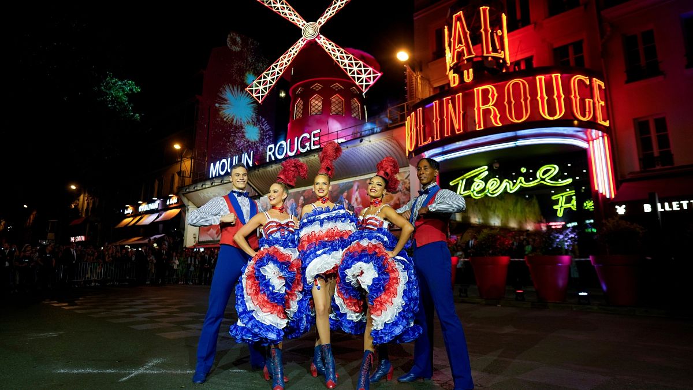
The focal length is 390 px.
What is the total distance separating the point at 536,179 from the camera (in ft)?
43.3

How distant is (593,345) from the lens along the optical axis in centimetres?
470

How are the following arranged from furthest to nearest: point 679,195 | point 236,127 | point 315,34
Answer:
point 236,127 > point 315,34 > point 679,195

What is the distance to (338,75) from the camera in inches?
913

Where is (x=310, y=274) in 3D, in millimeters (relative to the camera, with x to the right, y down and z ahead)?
(-302, 668, 3234)

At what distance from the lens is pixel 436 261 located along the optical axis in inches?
128

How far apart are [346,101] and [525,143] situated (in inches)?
520

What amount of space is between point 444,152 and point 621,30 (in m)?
6.50

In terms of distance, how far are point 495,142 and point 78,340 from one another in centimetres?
1125

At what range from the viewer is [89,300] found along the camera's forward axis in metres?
10.4

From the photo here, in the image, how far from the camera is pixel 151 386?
3156 mm

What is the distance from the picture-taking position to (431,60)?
1568 centimetres

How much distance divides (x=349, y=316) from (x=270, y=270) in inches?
31.5

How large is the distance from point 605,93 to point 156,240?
28.0 m

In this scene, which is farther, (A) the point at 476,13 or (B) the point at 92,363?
(A) the point at 476,13

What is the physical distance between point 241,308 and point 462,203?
2.08 metres

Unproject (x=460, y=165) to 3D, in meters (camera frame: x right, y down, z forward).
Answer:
(4.28, -1.11, 14.48)

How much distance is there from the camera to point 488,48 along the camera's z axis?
1269 centimetres

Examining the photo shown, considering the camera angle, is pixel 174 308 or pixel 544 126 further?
pixel 544 126

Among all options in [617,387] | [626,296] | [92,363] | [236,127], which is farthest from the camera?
[236,127]

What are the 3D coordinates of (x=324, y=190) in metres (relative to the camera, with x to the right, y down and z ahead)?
(-0.21, -0.04, 3.65)

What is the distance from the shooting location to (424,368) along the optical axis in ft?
11.0
